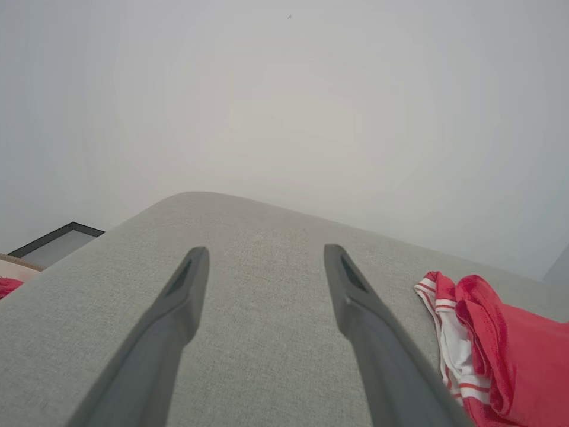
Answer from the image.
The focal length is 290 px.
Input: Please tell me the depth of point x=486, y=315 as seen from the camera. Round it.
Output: 29 cm
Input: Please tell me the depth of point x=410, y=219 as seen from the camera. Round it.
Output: 71 cm
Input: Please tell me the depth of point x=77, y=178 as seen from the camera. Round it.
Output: 85 cm
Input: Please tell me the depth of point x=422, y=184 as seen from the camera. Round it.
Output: 66 cm
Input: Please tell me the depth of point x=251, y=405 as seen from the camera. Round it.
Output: 22 cm
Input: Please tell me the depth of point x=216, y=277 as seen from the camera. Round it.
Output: 33 cm
